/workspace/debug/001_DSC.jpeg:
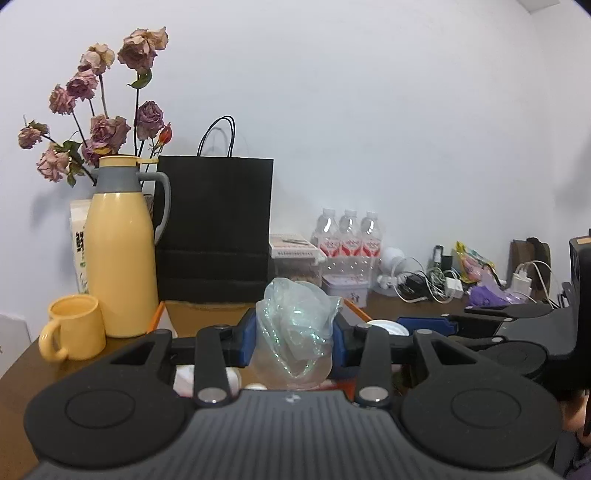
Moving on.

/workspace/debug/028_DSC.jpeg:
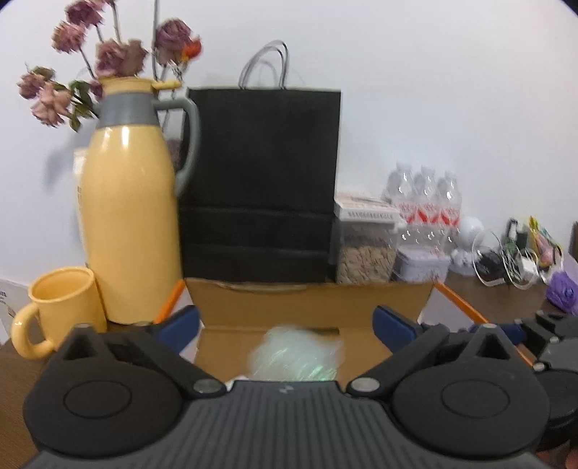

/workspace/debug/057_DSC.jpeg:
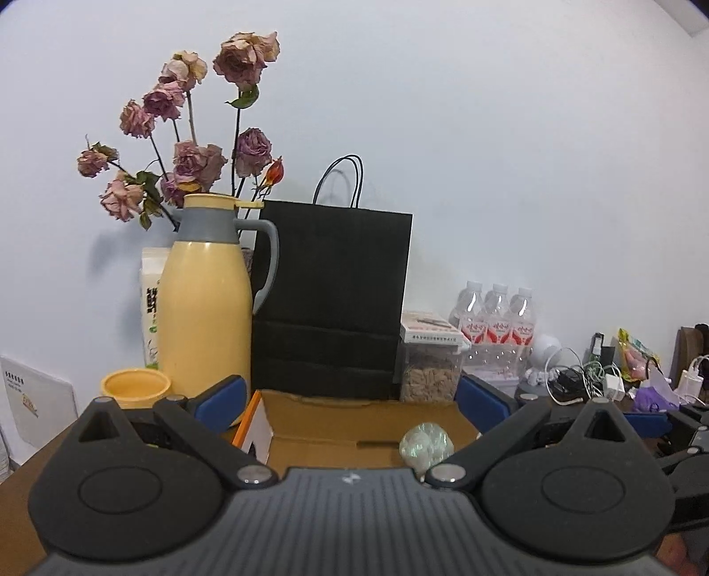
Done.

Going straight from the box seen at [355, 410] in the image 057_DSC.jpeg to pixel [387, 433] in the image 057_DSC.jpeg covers 6 cm.
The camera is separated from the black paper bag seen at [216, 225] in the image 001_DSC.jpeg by 56 cm.
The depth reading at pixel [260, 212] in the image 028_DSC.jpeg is 43 cm.
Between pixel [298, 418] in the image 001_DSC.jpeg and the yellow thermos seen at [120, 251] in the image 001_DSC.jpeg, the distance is 44 cm.
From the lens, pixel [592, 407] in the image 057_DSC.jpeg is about 8 cm away.
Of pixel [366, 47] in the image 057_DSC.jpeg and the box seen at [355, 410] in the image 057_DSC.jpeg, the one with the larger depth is pixel [366, 47] in the image 057_DSC.jpeg.
